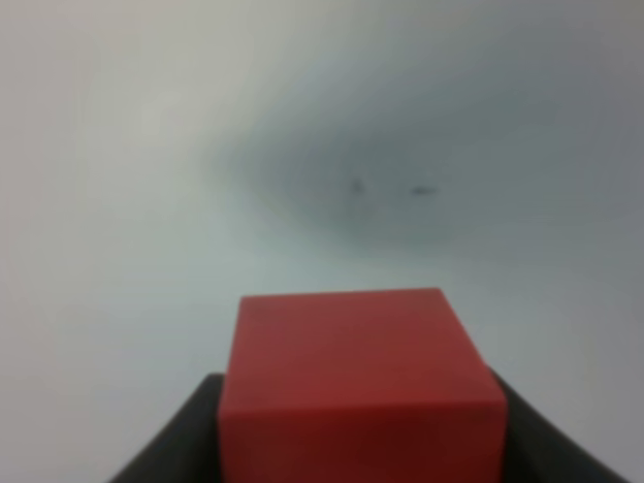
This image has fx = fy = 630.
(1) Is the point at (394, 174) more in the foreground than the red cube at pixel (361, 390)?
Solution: no
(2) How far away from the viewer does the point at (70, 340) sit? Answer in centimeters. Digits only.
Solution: 20.6
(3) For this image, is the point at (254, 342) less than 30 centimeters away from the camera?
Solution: yes
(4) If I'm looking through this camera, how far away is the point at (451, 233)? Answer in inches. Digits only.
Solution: 7.8
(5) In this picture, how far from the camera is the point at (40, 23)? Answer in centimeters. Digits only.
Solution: 17.6
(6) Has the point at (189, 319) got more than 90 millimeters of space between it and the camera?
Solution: yes
